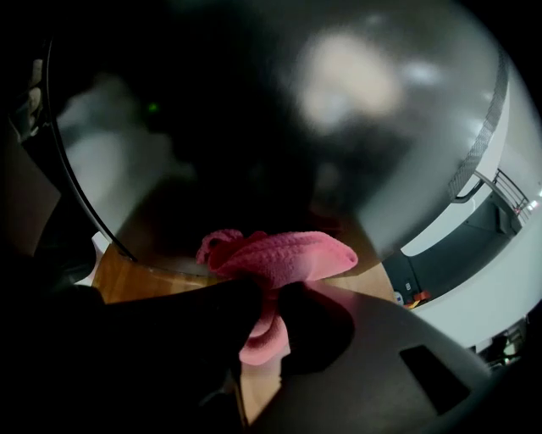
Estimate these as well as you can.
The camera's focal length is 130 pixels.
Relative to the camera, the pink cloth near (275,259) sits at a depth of 4 inches.
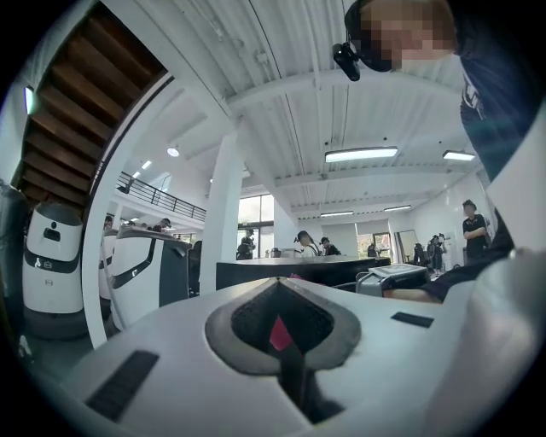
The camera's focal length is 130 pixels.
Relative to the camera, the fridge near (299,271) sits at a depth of 9 inches.
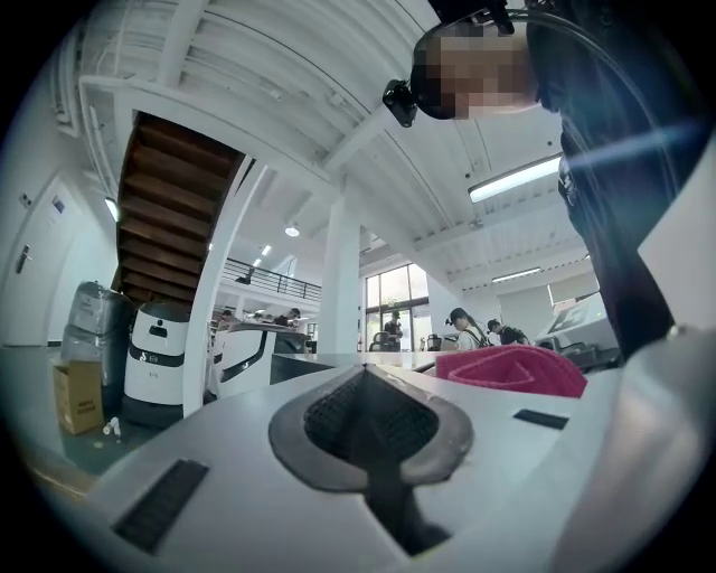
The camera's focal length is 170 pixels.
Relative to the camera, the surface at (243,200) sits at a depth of 41 inches.
